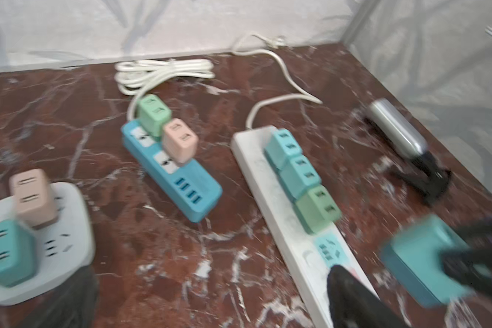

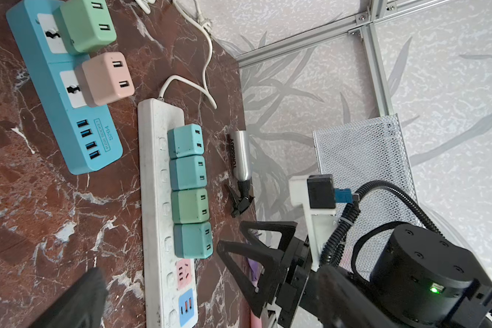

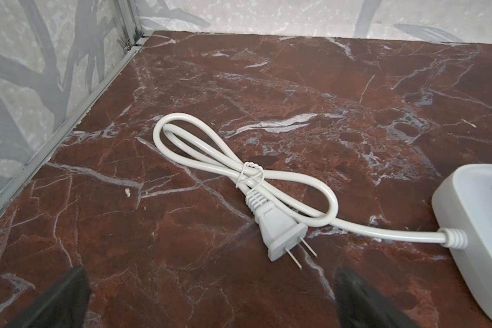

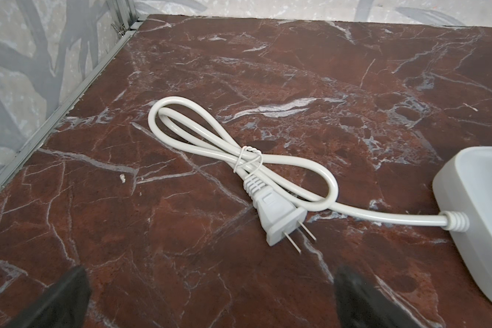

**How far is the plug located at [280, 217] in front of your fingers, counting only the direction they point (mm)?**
62 mm

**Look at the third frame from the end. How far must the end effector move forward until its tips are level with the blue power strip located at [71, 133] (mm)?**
158 mm

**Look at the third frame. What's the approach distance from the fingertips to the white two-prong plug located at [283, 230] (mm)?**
62 mm

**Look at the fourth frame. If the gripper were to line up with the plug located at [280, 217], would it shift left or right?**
right

